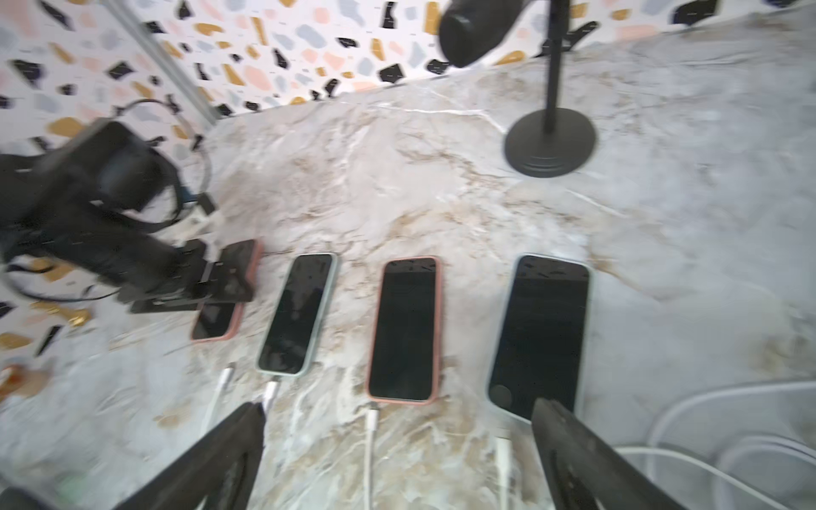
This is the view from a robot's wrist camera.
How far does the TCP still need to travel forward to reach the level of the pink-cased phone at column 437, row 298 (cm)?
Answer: 19.4cm
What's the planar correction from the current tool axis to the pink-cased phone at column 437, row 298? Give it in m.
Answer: Right by 0.037m; down by 0.091m
